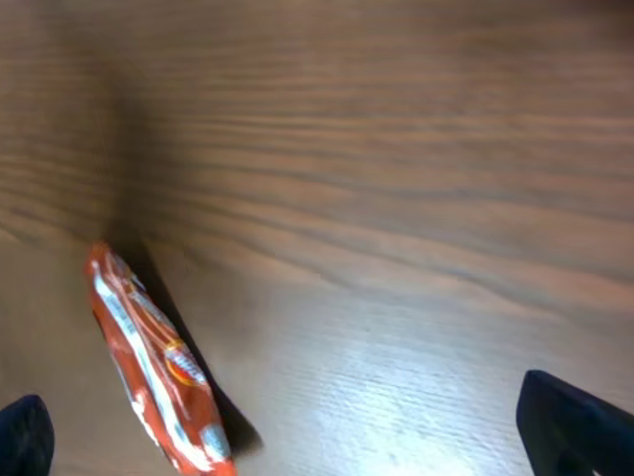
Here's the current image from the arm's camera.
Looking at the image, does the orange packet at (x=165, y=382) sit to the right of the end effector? no
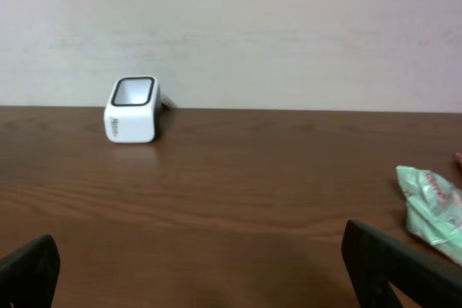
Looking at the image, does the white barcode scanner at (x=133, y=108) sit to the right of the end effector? no
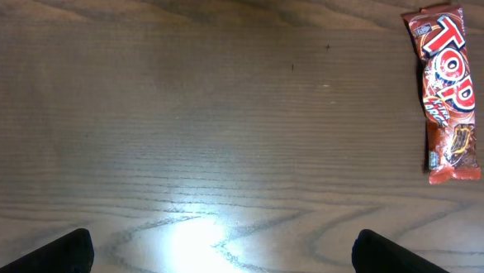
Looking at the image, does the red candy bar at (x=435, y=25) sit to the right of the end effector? yes
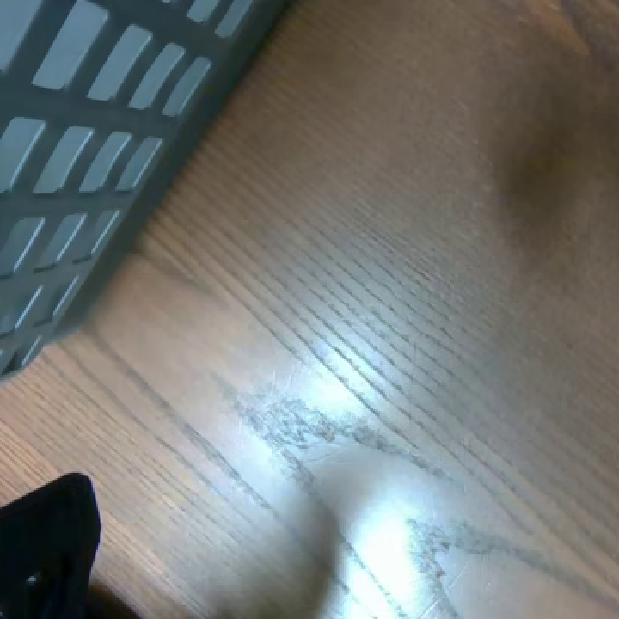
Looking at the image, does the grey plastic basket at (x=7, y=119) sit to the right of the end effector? no
